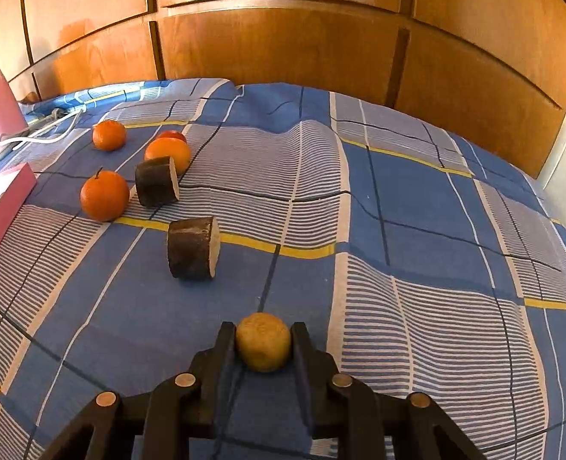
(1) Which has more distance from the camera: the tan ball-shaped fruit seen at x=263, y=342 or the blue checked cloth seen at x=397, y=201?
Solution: The blue checked cloth.
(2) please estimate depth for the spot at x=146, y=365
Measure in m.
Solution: 0.099 m.
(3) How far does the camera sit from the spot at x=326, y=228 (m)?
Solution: 0.157 m.
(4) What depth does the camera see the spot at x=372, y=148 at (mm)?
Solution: 255 mm.
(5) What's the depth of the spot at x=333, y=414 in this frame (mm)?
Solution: 62 mm.
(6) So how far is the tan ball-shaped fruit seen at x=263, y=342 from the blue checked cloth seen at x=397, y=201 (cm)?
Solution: 15.9 cm.
